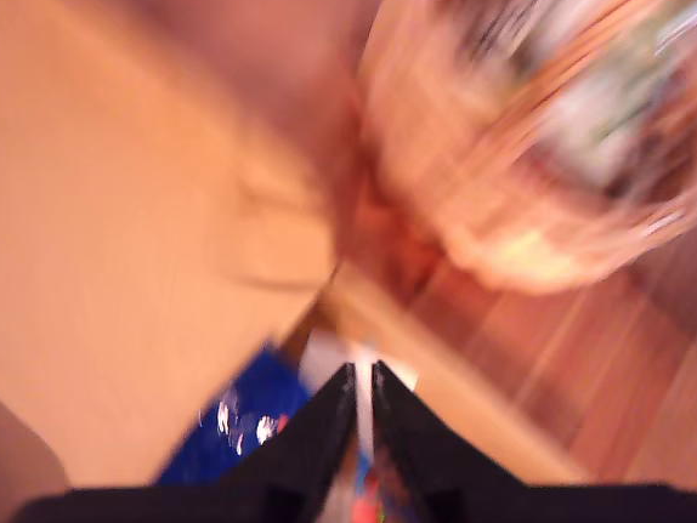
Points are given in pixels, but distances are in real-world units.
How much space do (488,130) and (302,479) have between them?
0.222 meters

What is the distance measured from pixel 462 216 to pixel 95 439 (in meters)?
0.216

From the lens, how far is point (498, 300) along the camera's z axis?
0.384 metres

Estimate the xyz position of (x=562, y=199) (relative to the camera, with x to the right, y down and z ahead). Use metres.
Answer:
(0.104, -0.030, 0.267)

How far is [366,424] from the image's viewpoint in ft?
0.925

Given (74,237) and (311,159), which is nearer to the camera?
(74,237)

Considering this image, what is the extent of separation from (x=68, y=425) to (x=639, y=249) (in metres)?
0.302

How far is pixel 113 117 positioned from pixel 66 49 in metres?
0.042

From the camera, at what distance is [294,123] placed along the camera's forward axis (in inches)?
14.64

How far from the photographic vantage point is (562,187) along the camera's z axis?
0.269m

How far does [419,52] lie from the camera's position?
0.264m

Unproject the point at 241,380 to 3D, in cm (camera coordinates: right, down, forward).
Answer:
(-5.1, 5.7, 26.3)

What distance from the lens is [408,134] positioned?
0.297 meters

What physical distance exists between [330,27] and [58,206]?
22.8 cm

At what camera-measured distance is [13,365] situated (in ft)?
0.812

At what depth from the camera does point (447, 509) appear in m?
0.066

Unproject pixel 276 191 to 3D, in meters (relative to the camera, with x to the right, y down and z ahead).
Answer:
(-0.038, -0.037, 0.288)

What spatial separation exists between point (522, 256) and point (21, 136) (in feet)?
0.900

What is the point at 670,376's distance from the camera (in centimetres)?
40.4

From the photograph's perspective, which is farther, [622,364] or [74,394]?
[622,364]
